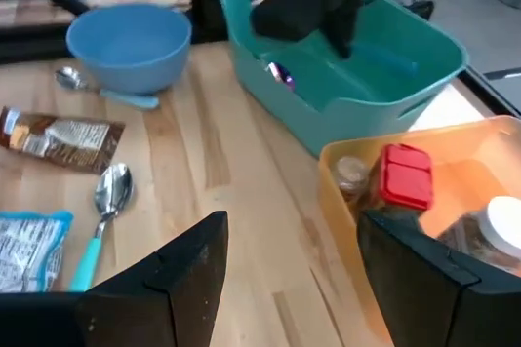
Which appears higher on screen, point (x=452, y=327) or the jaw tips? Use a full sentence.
The jaw tips are higher in the image.
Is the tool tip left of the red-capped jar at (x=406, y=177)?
yes
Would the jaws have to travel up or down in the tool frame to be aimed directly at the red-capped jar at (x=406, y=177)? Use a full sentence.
For pointing at the red-capped jar at (x=406, y=177), the required vertical shift in the tool frame is down.
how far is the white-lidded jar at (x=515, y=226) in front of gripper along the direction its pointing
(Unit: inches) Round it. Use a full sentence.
The forward distance from the fingertips along the tool axis to the white-lidded jar at (x=515, y=226) is 4 inches.
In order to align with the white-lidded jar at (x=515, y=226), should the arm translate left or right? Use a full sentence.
The white-lidded jar at (x=515, y=226) lies to the gripper's right.
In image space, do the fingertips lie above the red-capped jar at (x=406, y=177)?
No.
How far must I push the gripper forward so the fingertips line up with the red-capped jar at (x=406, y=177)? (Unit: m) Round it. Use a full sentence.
Counting only the direction the gripper points, the red-capped jar at (x=406, y=177) is ahead of the jaw tips by 0.16 meters.
